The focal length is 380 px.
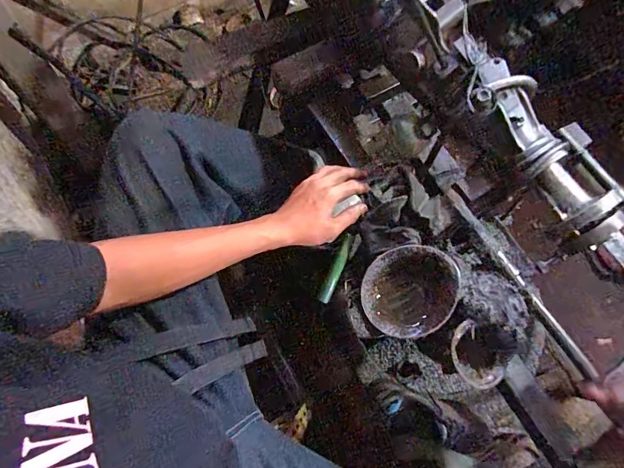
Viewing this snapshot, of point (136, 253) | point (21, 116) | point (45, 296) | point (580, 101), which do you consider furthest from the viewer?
point (580, 101)

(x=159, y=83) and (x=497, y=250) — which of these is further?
(x=159, y=83)

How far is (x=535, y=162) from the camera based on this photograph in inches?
18.81

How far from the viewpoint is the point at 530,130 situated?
0.48m

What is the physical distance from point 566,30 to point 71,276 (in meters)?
1.70

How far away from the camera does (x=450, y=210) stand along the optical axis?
50.4 centimetres

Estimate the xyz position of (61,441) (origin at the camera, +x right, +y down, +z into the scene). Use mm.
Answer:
(-170, 141, 259)

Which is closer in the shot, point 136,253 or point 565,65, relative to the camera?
point 136,253

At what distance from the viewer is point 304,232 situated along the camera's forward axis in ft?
1.69

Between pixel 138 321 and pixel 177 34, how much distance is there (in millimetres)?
1313

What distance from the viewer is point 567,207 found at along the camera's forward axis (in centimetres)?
46.8

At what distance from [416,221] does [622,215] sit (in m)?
0.23

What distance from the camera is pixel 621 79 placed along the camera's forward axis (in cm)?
127.5

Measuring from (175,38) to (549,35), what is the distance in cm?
138.0

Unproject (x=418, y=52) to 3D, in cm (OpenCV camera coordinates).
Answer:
(14.4, -24.5, 51.7)

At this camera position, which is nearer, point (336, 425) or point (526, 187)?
point (526, 187)

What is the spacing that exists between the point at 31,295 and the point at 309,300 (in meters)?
0.68

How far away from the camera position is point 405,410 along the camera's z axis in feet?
2.46

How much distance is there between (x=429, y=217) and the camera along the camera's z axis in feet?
1.66

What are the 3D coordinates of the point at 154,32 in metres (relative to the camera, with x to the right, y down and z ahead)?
(-0.575, -0.734, 1.397)

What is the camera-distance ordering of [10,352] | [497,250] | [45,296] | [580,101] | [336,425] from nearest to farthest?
[10,352], [45,296], [497,250], [336,425], [580,101]

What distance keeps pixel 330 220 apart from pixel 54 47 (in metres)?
1.38

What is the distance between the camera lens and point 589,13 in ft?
4.29
